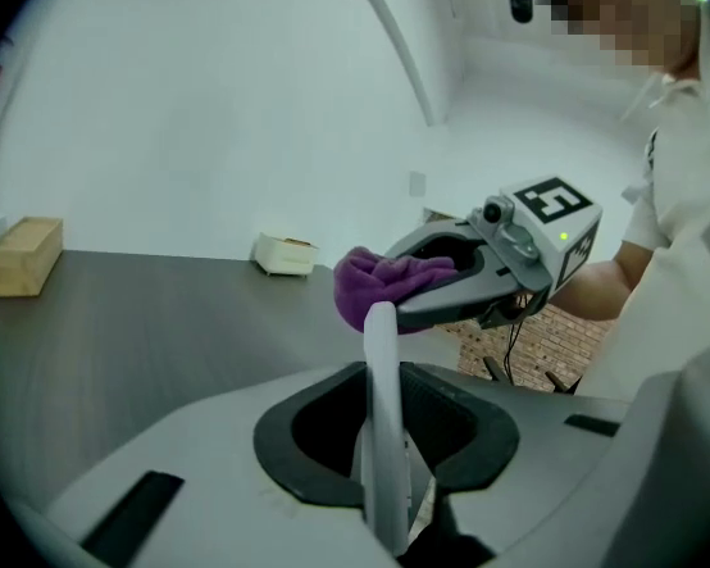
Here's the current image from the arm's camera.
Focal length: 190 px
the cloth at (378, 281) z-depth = 12.2 cm
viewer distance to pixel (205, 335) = 30.3 cm
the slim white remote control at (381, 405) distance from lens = 9.0 cm
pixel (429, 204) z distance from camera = 154.3 cm
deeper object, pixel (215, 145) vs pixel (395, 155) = Pixel (395, 155)
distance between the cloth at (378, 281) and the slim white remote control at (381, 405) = 7.2 cm
